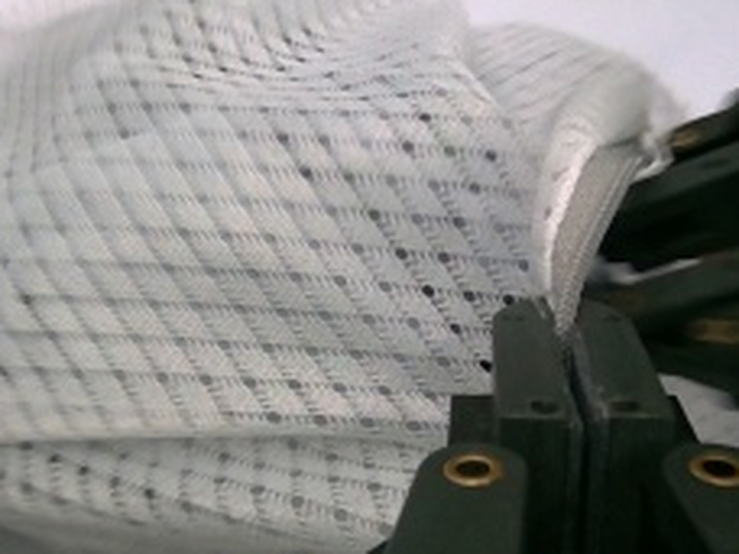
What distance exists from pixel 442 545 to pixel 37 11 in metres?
0.373

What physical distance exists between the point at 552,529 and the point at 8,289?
102mm

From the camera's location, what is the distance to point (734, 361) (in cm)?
10.9

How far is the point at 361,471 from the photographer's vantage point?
12.3 cm

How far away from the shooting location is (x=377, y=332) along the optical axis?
0.417 feet

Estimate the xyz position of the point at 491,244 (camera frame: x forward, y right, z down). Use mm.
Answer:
(124, 22, -6)

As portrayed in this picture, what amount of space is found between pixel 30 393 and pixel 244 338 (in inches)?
1.43

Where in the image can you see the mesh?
[202,218]

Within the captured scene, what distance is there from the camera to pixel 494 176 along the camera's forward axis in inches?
4.79

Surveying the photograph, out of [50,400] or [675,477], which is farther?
[50,400]

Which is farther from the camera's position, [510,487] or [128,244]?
[128,244]

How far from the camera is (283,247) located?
13.1 cm

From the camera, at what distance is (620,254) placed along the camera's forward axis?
166 mm

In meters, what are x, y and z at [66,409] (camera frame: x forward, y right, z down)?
(0.126, -0.050, 0.023)

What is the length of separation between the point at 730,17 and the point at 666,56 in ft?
0.179

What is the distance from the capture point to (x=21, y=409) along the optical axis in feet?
0.421

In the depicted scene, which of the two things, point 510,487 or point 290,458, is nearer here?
point 510,487

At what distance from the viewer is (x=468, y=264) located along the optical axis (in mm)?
125
